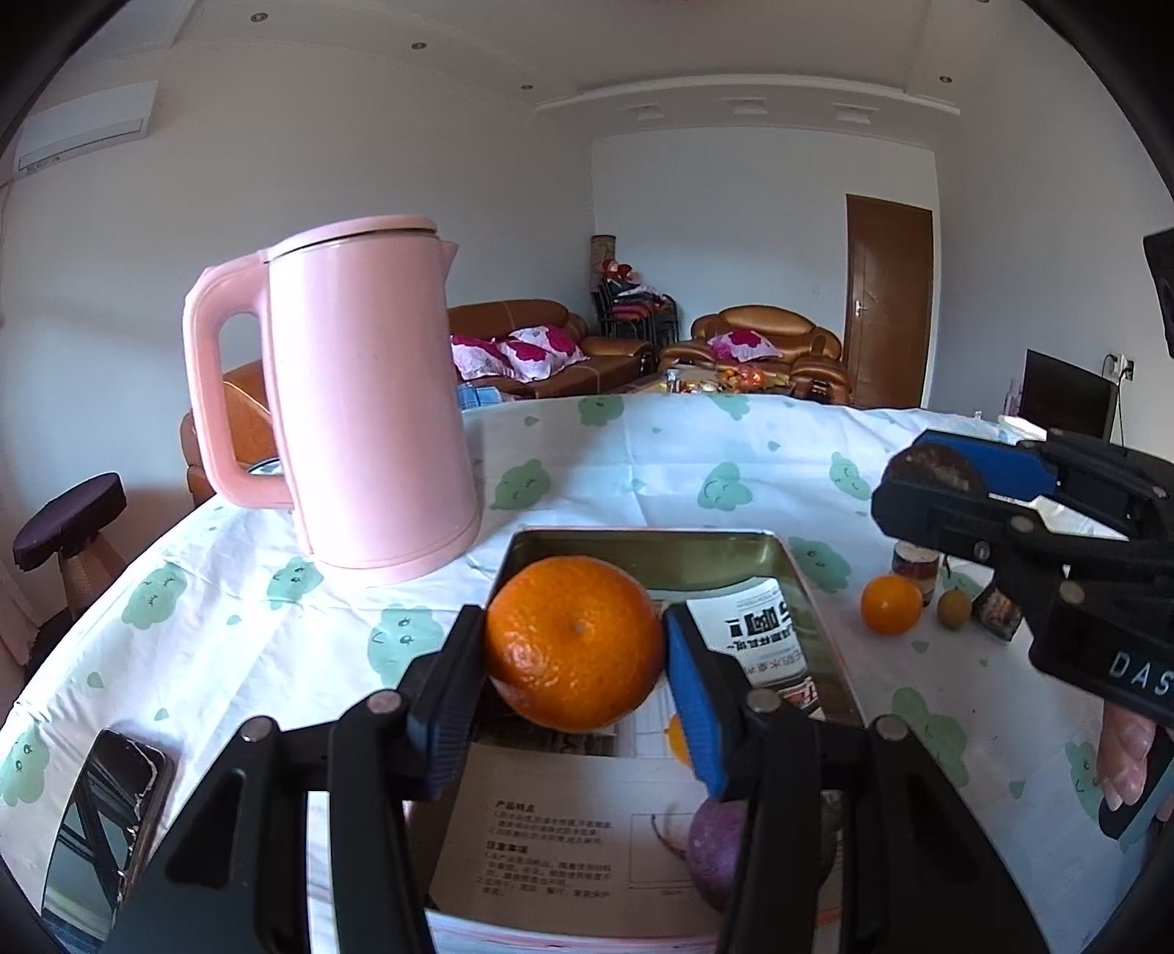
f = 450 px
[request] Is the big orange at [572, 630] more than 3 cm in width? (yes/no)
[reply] Yes
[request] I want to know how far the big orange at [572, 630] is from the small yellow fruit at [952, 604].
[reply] Around 25.6 cm
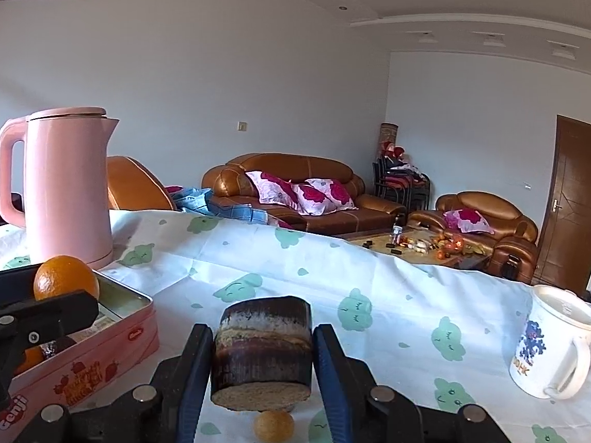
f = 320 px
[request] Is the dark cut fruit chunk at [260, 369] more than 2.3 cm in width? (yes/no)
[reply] Yes
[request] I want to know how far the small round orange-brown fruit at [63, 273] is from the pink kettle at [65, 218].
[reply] Around 28.7 cm
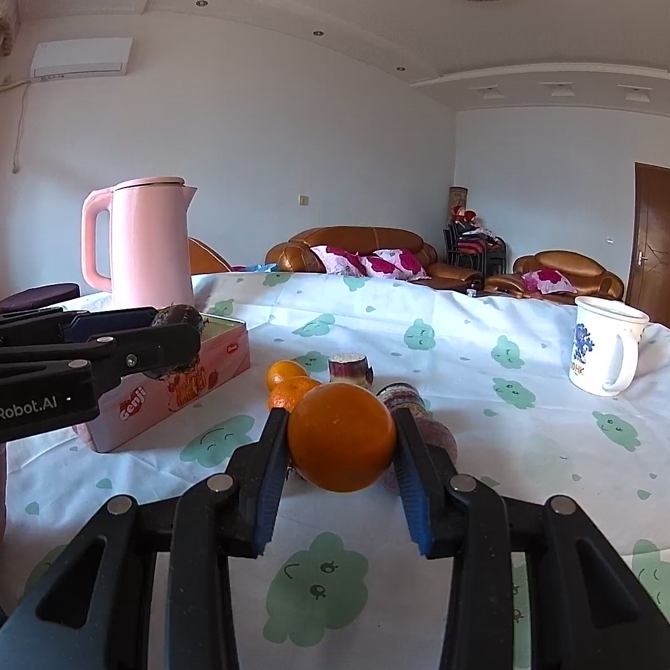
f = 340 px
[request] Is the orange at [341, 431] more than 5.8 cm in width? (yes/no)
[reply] No
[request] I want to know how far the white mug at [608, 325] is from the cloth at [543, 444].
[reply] Around 16.1 cm
